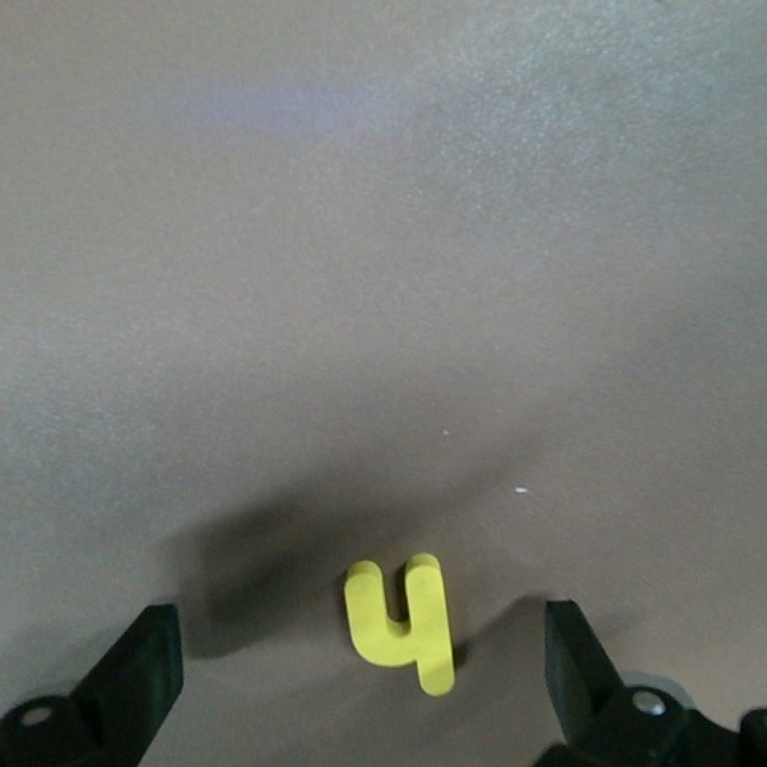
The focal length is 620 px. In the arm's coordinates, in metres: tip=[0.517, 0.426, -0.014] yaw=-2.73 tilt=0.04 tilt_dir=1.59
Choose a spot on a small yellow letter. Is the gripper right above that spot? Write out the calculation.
Small yellow letter: pixel (417, 639)
Where the gripper would land: (364, 611)
Offset right in the picture ≈ 0.014 m
Offset up in the picture ≈ 0.000 m
Picture right, in the arm's axes = (cos(yaw), sin(yaw)) = (cos(-2.73), sin(-2.73)) = (-0.916, -0.400)
Picture up, in the arm's axes = (-sin(yaw), cos(yaw)) = (0.400, -0.916)
Move = offset right × picture right + offset up × picture up = 0.014 × (-0.916, -0.400) + 0.000 × (0.400, -0.916) = (-0.013, -0.006) m
New position = tip + move = (0.517, 0.426) + (-0.013, -0.006) = (0.504, 0.420) m
Length of the move = √((-0.013)² + (-0.006)²) = 0.014 m
Lined up (within 0.02 m)? 0.014 < 0.02, so yes
